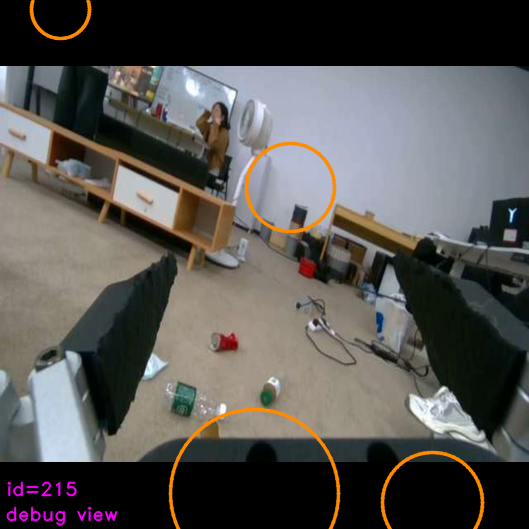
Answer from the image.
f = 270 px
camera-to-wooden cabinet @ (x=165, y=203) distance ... 1.7m
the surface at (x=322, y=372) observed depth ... 1.3m
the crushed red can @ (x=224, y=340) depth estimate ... 1.1m
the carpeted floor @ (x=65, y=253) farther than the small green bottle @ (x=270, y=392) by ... 0.4m
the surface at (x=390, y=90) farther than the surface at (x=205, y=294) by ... 2.8m
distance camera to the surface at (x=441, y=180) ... 4.4m
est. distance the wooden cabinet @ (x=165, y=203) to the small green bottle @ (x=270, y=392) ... 1.2m
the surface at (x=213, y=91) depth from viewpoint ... 4.4m
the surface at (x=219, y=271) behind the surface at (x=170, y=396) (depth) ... 1.3m
